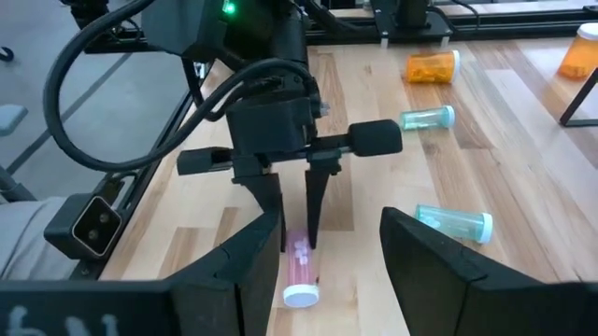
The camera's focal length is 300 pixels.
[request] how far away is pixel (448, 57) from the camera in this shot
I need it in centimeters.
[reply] Approx. 42.7 centimeters.
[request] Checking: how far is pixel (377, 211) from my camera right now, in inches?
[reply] Approx. 12.0 inches.
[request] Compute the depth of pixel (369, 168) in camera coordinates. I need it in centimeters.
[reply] Approx. 34.4 centimeters.
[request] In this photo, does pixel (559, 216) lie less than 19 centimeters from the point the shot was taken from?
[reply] No.
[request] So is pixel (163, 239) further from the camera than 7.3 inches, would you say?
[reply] Yes.
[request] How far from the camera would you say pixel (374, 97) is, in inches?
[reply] Approx. 17.3 inches.
